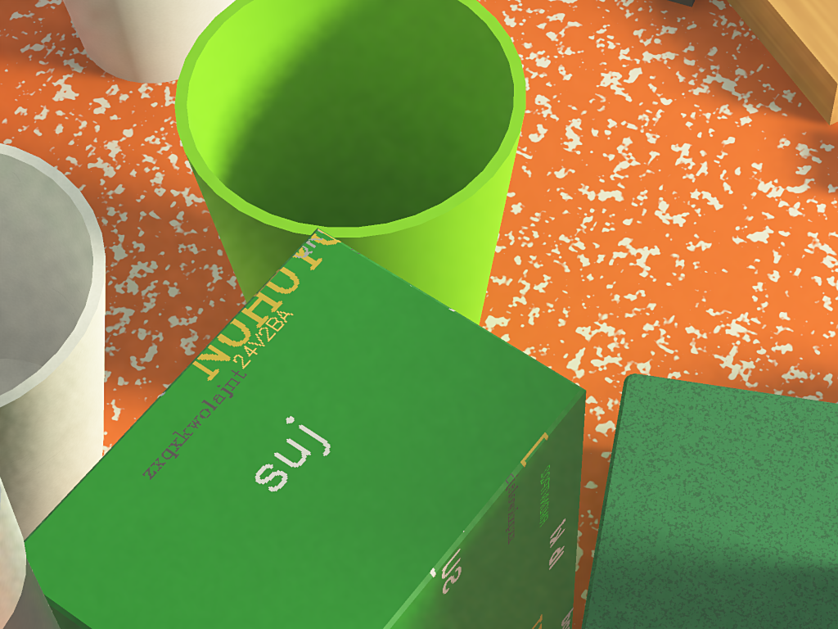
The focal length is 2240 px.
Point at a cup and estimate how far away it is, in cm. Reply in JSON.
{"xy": [356, 135], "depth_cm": 61.8}
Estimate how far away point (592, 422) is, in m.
0.619
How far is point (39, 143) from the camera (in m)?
0.679
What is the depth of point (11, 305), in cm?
61.4
